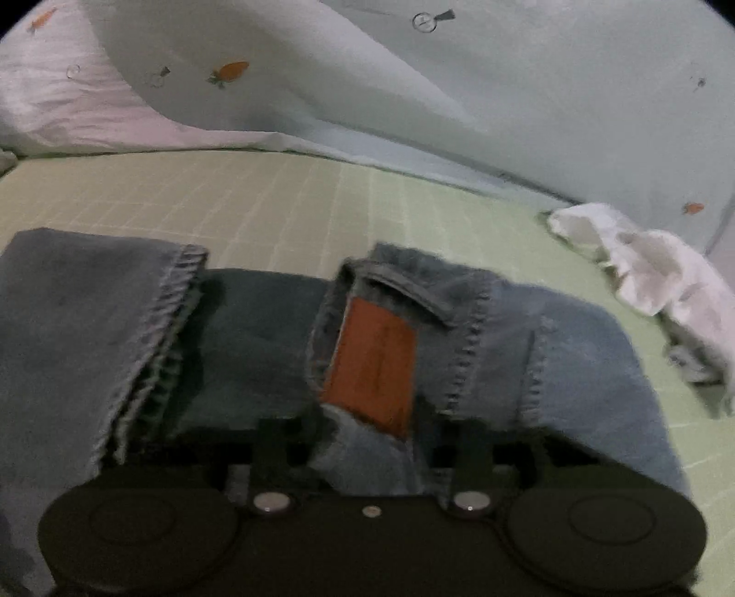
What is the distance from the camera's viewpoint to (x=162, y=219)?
0.269m

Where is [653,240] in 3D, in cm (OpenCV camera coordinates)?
(42.1, -11.8, 38.3)

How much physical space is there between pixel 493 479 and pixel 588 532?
0.024 meters

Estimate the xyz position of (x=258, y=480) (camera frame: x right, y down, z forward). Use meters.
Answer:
(-0.024, 0.033, 0.061)

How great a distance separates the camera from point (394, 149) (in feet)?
1.539

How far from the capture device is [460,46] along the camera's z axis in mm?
335

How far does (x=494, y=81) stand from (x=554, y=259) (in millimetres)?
260

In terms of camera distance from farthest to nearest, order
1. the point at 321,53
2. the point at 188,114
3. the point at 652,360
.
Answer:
the point at 188,114 → the point at 321,53 → the point at 652,360

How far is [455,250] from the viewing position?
0.338m

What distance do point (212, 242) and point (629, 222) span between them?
667 mm

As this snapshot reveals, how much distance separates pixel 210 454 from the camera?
70mm

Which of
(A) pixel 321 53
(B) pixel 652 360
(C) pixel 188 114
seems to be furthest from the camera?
(C) pixel 188 114

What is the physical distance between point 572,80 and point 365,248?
16.12 inches

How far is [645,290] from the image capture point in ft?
1.215

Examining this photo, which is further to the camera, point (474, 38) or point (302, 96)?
point (302, 96)

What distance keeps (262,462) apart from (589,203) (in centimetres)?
63.2

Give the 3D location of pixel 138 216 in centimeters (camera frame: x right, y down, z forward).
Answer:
(-23.2, -10.0, 26.7)

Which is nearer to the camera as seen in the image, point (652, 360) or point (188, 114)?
point (652, 360)

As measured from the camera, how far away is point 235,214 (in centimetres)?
29.9

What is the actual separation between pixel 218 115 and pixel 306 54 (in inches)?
6.60

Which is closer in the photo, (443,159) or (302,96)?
(302,96)

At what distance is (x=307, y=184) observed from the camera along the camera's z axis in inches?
15.01

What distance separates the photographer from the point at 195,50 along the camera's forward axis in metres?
0.339
